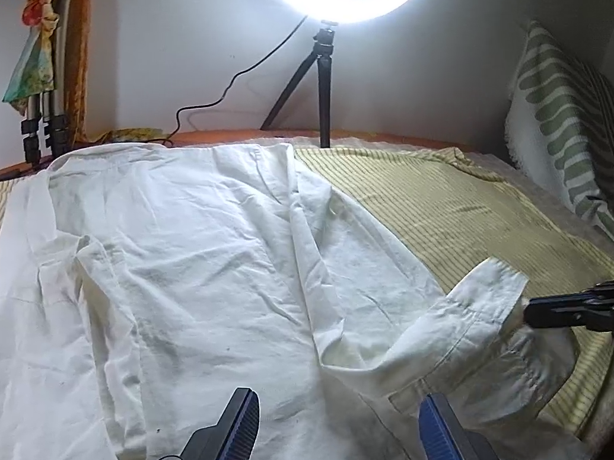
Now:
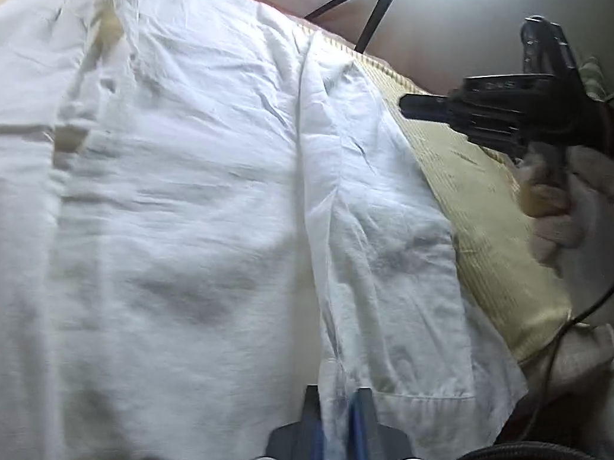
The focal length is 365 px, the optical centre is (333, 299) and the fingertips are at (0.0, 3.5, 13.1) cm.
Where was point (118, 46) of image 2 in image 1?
[114, 318]
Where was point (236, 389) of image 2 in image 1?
out of view
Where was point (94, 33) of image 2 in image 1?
[85, 307]
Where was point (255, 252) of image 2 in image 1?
out of view
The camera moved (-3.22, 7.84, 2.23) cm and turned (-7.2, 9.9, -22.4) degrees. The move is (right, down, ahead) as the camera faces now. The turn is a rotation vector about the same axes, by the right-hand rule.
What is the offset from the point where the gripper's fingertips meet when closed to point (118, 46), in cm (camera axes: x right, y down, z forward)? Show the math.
Same point in image 1: (114, 318)
Lens distortion: too large to triangulate
Depth by eye: about 14.8 cm
Right of the camera: about -12.7 cm
Down from the camera: about -15.0 cm
Offset = (right, down, depth) - fingertips = (-12.7, -15.0, 14.8) - (0.0, 3.5, 13.1) = (-12.7, -18.5, 1.7) cm
Would the fingertips close on that exact spot? no
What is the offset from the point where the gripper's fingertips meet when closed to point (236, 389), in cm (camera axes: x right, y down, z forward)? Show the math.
Same point in image 1: out of view, so can't triangulate
Depth by eye: about 11.2 cm
Right of the camera: about -3.1 cm
Down from the camera: about 2.9 cm
Offset = (right, down, depth) - fingertips = (-3.1, 2.9, 11.2) - (0.0, 3.5, 13.1) = (-3.1, -0.6, -1.9) cm
Would the fingertips close on that exact spot? maybe
